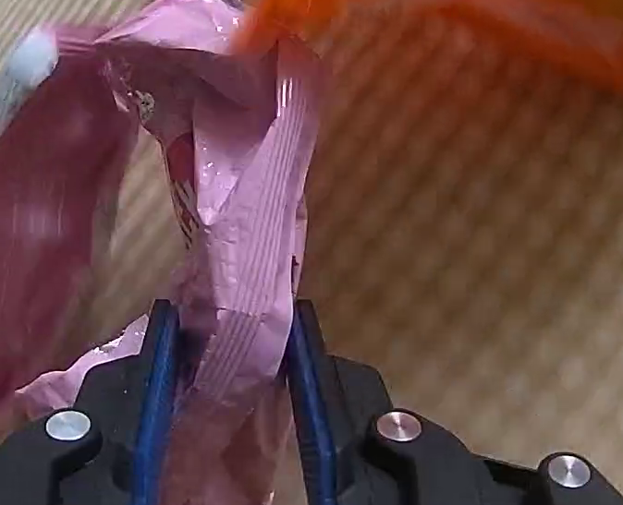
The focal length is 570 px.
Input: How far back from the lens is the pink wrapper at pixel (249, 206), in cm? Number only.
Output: 10.6
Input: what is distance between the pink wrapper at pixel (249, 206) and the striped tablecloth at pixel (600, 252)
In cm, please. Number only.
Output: 9.3
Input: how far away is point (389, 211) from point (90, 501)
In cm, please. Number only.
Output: 11.7
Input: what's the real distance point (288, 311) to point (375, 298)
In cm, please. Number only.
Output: 5.8
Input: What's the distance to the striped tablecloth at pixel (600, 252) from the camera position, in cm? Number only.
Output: 13.6
